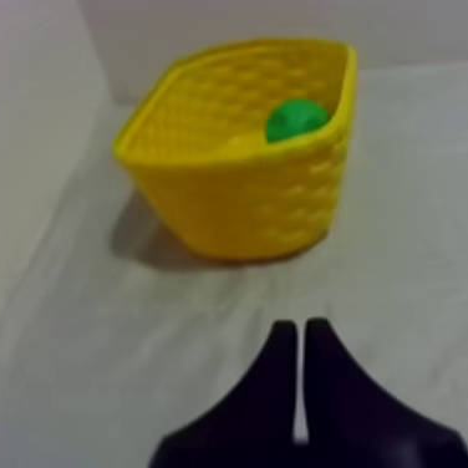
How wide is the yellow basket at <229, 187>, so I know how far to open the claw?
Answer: ~18.8 cm.
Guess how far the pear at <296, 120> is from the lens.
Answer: ~46.6 cm.
